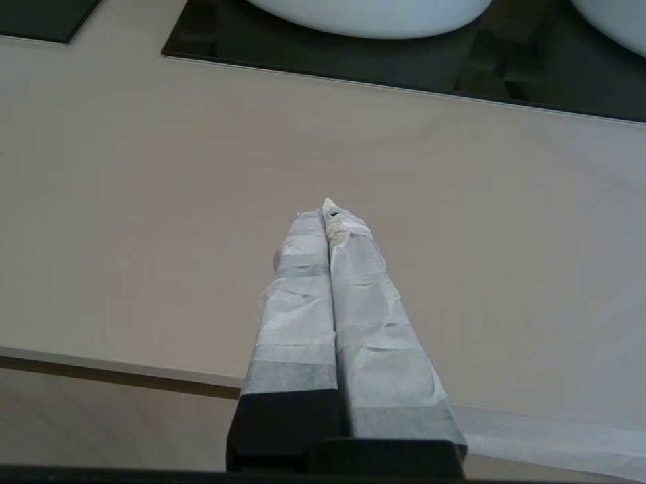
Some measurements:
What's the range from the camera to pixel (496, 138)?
About 0.283 meters from the camera.
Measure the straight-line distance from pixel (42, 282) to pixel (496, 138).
Approximately 0.271 meters.
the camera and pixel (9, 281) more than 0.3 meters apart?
Nope.
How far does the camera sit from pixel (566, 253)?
About 0.240 meters.
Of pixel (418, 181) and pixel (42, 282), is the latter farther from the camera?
Nope.
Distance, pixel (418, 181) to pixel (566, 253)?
Approximately 0.087 meters.
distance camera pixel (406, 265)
Estimated at 0.223 meters.
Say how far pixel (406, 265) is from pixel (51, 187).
The distance is about 0.194 meters.
